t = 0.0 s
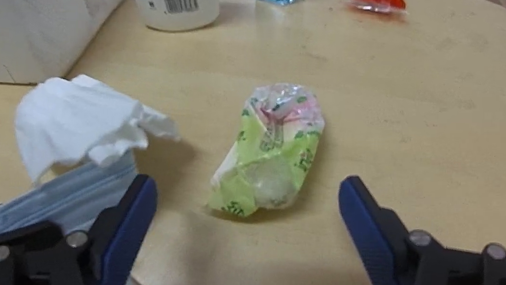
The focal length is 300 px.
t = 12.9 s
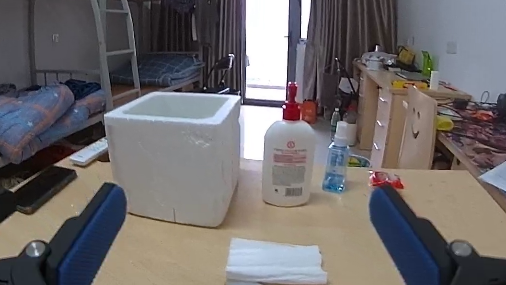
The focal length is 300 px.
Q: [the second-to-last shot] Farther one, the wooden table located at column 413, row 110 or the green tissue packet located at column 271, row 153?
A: Looks like the wooden table.
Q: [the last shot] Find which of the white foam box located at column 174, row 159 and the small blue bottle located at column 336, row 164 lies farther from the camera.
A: Farther: the small blue bottle
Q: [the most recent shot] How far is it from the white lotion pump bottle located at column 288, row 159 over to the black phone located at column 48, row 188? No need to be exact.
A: ~431mm
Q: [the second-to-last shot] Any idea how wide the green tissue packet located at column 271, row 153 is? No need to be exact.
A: Close to 41mm.
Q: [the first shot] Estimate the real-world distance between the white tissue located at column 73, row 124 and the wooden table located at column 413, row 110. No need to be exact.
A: Looks like 214mm.
